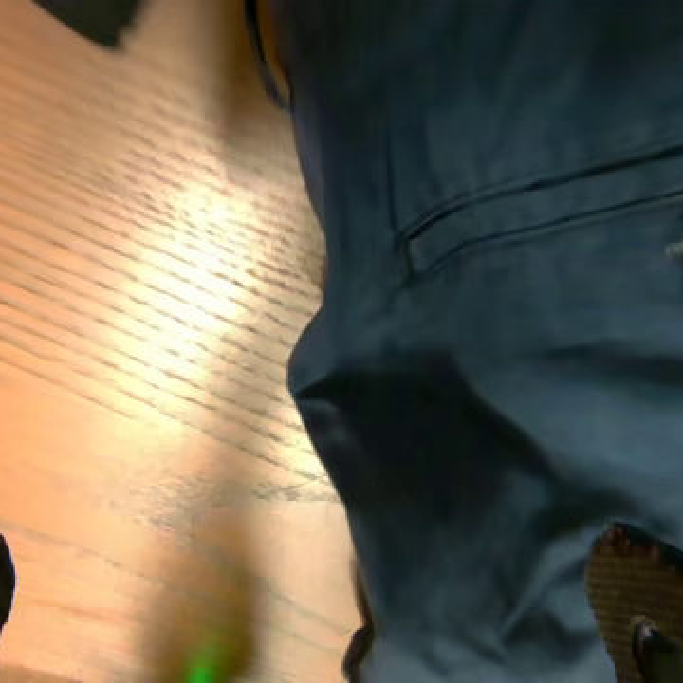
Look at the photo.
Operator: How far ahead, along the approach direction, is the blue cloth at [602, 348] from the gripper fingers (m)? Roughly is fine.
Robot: 0.09 m
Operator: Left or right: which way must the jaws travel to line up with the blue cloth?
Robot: right
